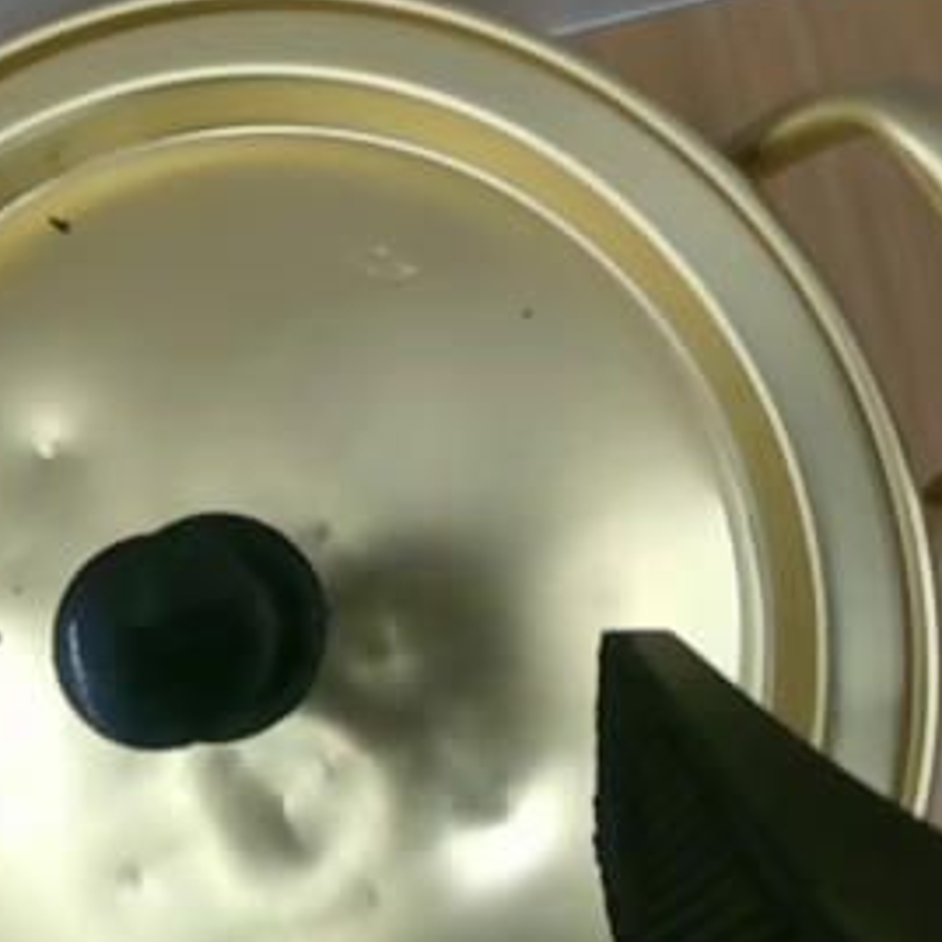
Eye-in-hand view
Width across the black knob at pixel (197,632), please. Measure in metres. approx. 0.033 m
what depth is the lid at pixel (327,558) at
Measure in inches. approx. 6.7 in
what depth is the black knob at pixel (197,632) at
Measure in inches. approx. 5.8 in
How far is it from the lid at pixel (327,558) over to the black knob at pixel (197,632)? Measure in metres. approx. 0.027 m
